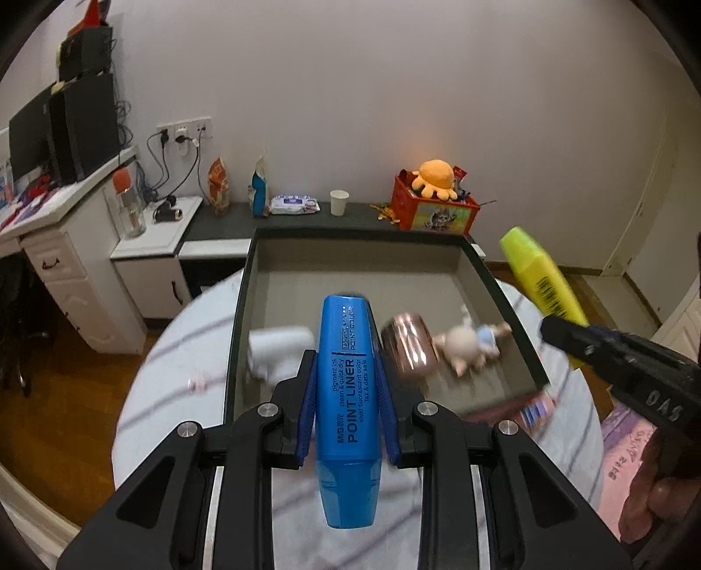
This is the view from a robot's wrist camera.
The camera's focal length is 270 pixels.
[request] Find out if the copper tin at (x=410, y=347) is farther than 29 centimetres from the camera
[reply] no
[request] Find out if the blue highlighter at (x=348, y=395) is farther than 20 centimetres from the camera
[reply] no
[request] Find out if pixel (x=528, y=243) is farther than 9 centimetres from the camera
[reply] yes
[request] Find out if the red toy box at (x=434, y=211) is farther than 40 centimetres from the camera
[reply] yes
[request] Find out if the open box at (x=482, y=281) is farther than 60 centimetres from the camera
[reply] no
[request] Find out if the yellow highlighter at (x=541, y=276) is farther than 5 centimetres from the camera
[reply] yes
